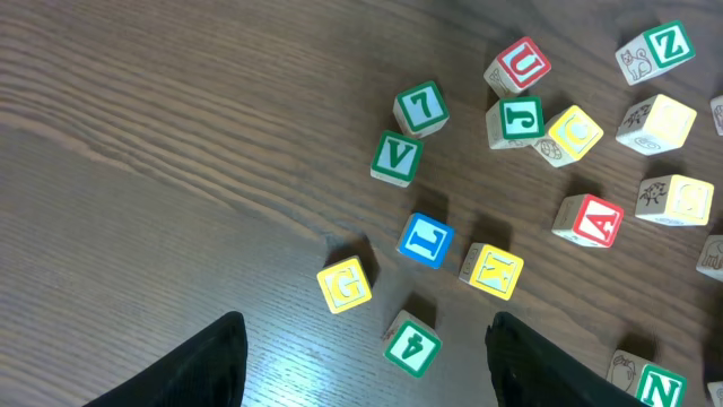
- As the camera sees it, on which side, left or right, is the cube near (x=653, y=130) free to be touched without a sideways swipe also catching the yellow block near (x=342, y=277)?
(A) right
(B) left
- (A)
- Say the cube near (x=653, y=130) is blown leftward. Does it drift toward the edge or the middle of the image?
(A) the middle
(B) the edge
- (A)
